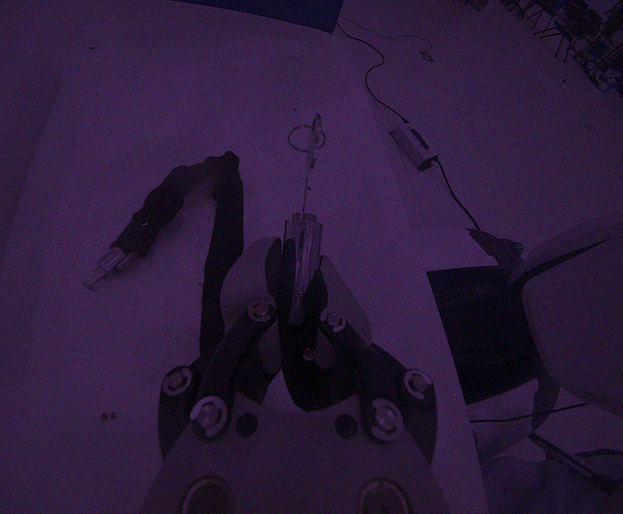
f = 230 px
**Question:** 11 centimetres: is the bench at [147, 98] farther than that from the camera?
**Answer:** Yes

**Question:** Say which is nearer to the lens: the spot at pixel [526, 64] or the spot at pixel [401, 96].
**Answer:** The spot at pixel [401, 96]

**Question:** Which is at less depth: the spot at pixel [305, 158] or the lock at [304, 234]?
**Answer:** The lock at [304, 234]

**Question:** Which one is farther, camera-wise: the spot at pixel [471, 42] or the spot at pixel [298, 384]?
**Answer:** The spot at pixel [471, 42]

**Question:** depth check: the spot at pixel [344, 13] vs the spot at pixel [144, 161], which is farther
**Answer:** The spot at pixel [344, 13]

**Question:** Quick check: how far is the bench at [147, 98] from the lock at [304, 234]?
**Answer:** About 27.2 centimetres

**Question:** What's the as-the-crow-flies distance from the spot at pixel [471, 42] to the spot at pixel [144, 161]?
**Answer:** About 365.6 centimetres

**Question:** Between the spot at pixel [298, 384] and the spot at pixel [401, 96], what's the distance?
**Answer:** About 191.8 centimetres

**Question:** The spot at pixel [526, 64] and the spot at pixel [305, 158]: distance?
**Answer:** About 444.4 centimetres

